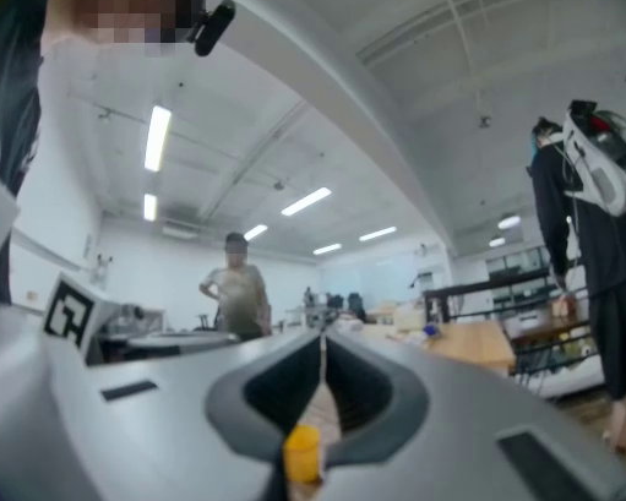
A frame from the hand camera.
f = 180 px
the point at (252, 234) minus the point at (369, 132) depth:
12.0 feet
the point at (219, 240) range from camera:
17.7 feet
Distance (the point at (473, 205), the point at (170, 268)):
30.0 feet
